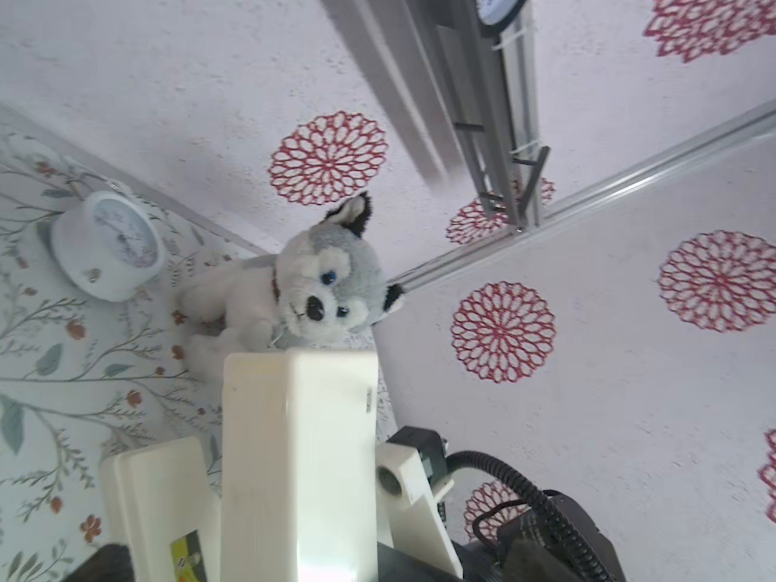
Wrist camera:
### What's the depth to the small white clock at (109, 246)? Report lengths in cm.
Looks like 34.9 cm.

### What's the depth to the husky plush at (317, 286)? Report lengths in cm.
Looks like 38.2 cm.

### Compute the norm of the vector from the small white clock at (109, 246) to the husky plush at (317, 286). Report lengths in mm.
Looks like 185 mm.

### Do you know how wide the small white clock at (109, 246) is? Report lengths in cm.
It's about 9.5 cm across.

